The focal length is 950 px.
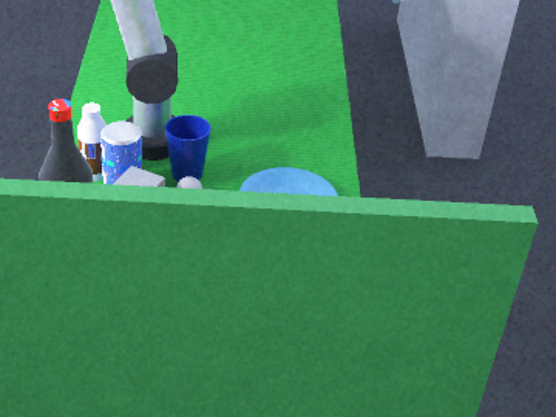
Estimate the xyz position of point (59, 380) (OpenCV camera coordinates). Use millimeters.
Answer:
(-198, 157, 852)

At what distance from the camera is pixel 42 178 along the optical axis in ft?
4.269

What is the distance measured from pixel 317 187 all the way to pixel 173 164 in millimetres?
246

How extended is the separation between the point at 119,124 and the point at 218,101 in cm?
33.8

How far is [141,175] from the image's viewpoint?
1.502 m

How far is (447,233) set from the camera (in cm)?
74.4

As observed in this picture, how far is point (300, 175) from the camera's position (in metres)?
1.647

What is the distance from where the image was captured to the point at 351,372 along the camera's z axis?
0.843 m

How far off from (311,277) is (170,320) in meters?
0.128

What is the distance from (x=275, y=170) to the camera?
5.408ft

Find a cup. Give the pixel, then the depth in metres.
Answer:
(187,150), 1.574 metres

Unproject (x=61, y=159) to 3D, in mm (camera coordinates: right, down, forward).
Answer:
(-296, -67, 1281)

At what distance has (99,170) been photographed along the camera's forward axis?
160.4 cm

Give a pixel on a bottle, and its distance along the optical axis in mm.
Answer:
(91, 138), 1558 mm

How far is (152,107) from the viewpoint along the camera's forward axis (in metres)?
1.628

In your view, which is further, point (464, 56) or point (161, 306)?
point (464, 56)

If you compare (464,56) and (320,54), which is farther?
(464,56)

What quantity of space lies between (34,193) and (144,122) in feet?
3.088
